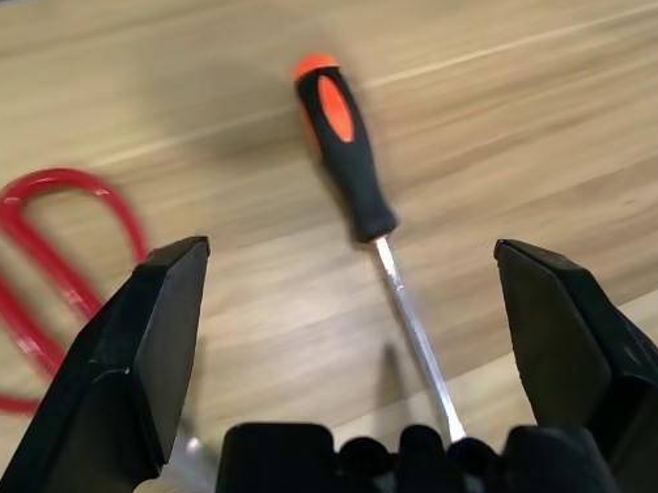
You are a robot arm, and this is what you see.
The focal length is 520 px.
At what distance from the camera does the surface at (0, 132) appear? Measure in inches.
Roughly 8.5 inches.
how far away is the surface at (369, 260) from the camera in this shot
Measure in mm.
The camera is 216 millimeters from the surface at (369, 260).
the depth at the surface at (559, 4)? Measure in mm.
Around 272 millimeters.
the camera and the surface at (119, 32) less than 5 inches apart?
No
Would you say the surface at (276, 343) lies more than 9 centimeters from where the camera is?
Yes
